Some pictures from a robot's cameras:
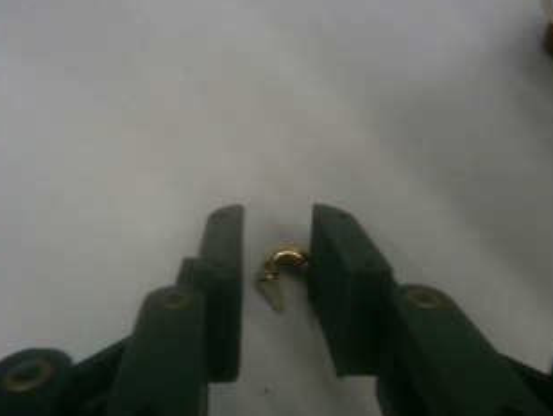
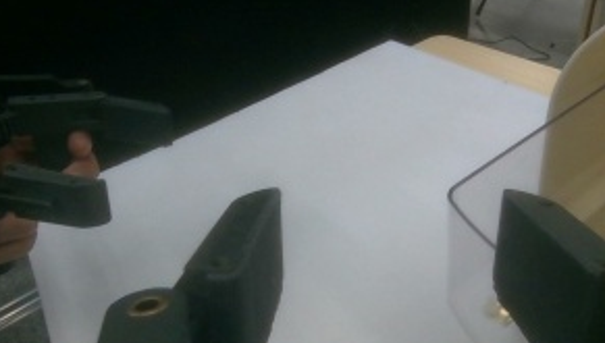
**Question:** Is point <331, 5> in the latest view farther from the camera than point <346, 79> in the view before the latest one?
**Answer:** yep

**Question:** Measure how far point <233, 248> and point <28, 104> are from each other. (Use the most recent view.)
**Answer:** about 23.3 cm

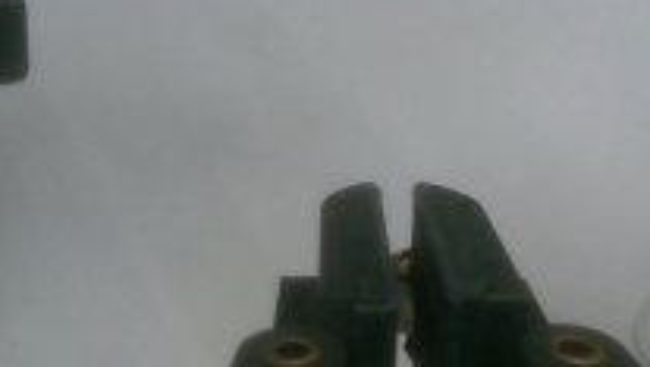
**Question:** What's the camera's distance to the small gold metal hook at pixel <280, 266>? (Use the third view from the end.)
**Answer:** about 11.3 cm

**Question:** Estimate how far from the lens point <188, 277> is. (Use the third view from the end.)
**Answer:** about 7.7 cm

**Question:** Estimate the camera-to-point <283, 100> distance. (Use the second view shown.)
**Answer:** about 56.0 cm

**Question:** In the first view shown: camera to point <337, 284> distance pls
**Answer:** about 7.6 cm

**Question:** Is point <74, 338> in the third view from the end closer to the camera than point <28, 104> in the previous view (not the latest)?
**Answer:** yep

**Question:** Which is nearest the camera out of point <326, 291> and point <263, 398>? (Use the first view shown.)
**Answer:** point <326, 291>

